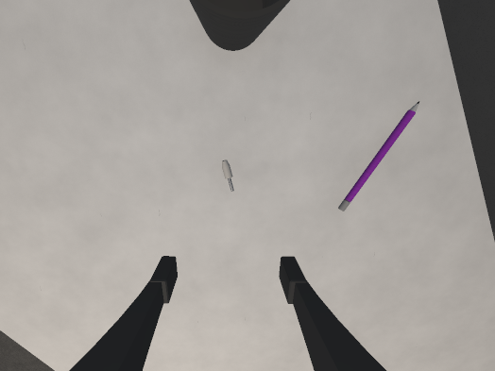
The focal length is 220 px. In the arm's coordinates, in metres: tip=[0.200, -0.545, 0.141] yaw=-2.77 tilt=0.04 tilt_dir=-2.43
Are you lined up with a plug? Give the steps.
Plug: pixel (228, 173)
Spot straight below the gripper: (223, 180)
Offset right in the picture ≈ 0.006 m
Offset up in the picture ≈ 0.010 m
Picture right, in the arm's axes = (cos(yaw), sin(yaw)) = (cos(-2.77), sin(-2.77)) = (-0.932, -0.363)
Picture up, in the arm's axes = (-sin(yaw), cos(yaw)) = (0.363, -0.932)
Move = offset right × picture right + offset up × picture up = 0.006 × (-0.932, -0.363) + 0.010 × (0.363, -0.932) = (-0.002, -0.011) m
New position = tip + move = (0.200, -0.545) + (-0.002, -0.011) = (0.198, -0.556) m
Length of the move = √((-0.002)² + (-0.011)²) = 0.011 m
Lined up (within 0.02 m)? 0.011 < 0.02, so yes
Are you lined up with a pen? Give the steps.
Pen: pixel (379, 157)
Spot straight below the gripper: (223, 180)
Offset right in the picture ≈ 0.187 m
Offset up in the picture ≈ 0.029 m
Picture right, in the arm's axes = (cos(yaw), sin(yaw)) = (cos(-2.77), sin(-2.77)) = (-0.932, -0.363)
Picture up, in the arm's axes = (-sin(yaw), cos(yaw)) = (0.363, -0.932)
Move = offset right × picture right + offset up × picture up = 0.187 × (-0.932, -0.363) + 0.029 × (0.363, -0.932) = (-0.164, -0.095) m
New position = tip + move = (0.200, -0.545) + (-0.164, -0.095) = (0.036, -0.640) m
Length of the move = √((-0.164)² + (-0.095)²) = 0.190 m
Lined up (within 0.02 m)? 0.190 ≥ 0.02, so no
